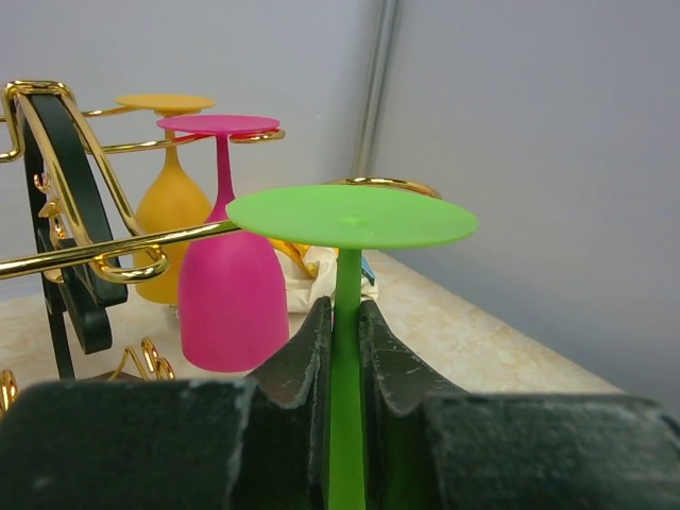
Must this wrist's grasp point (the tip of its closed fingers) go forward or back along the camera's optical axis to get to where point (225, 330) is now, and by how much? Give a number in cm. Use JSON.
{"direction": "forward", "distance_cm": 13.3}

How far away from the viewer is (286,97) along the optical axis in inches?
26.33

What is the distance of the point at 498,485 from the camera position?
0.029 meters

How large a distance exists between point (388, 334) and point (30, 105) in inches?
6.60

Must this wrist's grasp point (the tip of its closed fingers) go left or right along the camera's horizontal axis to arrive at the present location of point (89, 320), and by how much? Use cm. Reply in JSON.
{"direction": "left", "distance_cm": 10.2}

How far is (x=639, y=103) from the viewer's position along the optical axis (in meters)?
0.488

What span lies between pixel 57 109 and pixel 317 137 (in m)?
0.605

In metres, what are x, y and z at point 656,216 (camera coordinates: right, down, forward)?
(0.377, -0.048, 0.498)

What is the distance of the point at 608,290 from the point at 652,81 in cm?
26.1

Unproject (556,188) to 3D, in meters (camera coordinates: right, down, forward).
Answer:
(0.295, -0.094, 0.577)

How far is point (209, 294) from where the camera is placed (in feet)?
0.898

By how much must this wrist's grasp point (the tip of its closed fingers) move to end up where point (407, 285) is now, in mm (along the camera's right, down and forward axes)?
(99, 29, 522)

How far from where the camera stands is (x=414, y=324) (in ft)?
1.882

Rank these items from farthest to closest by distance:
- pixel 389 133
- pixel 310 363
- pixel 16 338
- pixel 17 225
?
1. pixel 389 133
2. pixel 17 225
3. pixel 16 338
4. pixel 310 363

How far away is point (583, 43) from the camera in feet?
1.694

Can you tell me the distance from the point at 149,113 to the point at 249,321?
15.67 inches

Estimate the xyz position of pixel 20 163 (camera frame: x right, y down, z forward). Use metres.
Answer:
(-0.374, -0.107, 0.472)

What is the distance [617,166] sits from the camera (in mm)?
518

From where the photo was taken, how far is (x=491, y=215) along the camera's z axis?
65.8 cm

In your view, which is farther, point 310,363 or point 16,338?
point 16,338

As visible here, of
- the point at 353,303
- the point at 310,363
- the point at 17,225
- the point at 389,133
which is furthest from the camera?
the point at 389,133

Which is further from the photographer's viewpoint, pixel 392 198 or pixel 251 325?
pixel 251 325

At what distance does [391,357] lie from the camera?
9.2 cm

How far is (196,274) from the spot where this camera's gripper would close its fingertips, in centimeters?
16.1

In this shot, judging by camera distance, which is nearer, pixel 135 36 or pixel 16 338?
pixel 16 338

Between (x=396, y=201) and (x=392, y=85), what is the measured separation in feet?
2.211

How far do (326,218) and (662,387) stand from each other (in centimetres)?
60.7
